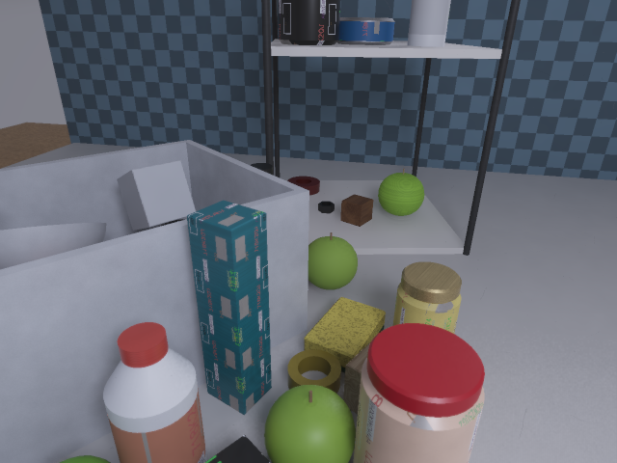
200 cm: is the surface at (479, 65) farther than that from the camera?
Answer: no
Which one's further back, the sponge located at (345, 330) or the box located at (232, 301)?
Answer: the sponge
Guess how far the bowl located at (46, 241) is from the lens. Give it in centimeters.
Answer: around 40 cm
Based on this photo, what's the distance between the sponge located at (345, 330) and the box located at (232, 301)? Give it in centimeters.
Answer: around 16 cm
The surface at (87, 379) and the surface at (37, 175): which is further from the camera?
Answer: the surface at (37, 175)
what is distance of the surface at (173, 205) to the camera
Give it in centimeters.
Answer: around 48 cm
